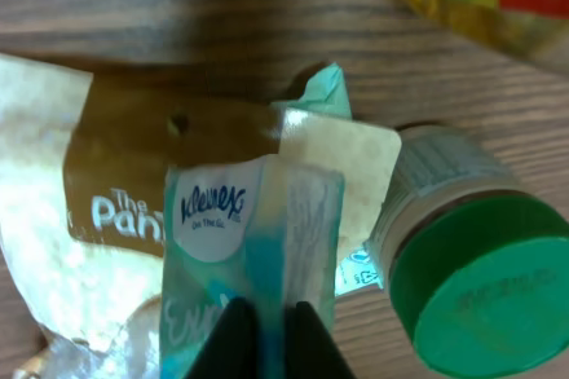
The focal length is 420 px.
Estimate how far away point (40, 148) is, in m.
0.146
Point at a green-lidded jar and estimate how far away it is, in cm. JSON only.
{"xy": [495, 273], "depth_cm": 12.3}
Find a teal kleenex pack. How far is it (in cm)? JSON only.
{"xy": [254, 210], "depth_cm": 9.4}
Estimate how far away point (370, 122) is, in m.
0.187
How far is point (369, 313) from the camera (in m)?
0.250
